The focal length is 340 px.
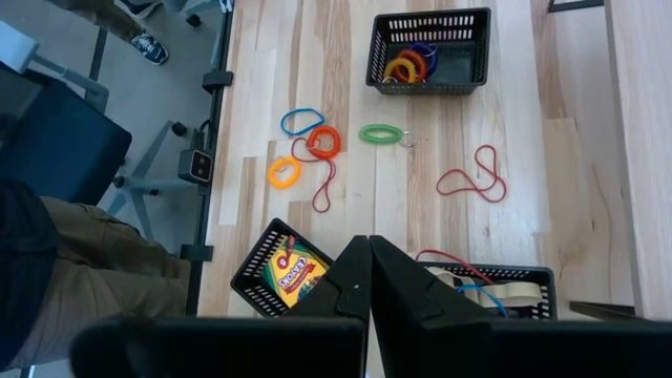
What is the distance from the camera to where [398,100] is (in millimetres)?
507

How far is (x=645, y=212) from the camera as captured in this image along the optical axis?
27.0 centimetres

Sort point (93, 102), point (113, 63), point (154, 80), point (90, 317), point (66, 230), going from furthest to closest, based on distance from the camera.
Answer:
point (113, 63) > point (154, 80) > point (93, 102) > point (66, 230) > point (90, 317)

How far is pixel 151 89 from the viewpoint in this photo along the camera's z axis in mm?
1741

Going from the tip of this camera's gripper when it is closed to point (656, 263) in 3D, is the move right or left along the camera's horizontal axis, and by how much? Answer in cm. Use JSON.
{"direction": "right", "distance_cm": 23.6}

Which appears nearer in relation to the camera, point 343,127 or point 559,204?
point 559,204

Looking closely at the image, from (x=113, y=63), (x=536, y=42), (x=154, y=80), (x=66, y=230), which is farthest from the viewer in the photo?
(x=113, y=63)

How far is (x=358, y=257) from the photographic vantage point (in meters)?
0.086

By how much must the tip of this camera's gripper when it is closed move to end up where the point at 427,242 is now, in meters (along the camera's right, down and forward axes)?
(0.110, 0.050, 0.343)

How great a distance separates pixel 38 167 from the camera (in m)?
1.122

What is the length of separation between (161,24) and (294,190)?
1.823m

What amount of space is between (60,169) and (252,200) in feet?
3.100

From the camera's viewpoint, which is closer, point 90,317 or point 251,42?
point 251,42

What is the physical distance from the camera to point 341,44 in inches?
21.82

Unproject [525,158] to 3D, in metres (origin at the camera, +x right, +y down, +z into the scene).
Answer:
(0.246, -0.043, 0.441)

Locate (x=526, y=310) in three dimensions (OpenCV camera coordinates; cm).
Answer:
(22.1, 13.9, 39.3)

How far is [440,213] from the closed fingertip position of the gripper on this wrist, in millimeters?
370

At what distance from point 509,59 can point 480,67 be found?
0.199ft

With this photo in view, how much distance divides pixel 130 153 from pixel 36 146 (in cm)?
53.7

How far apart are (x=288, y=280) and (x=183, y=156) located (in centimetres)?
25.5

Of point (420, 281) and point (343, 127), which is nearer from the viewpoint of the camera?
point (420, 281)

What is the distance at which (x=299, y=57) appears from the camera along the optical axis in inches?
22.51

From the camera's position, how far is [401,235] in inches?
18.24

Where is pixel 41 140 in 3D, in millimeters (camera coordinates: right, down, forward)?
(-1006, -172, 1149)

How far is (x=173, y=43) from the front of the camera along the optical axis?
69.74 inches

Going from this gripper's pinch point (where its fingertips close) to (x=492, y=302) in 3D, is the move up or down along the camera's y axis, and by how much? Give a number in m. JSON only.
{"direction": "down", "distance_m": 0.111}

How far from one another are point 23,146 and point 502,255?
1.506 metres
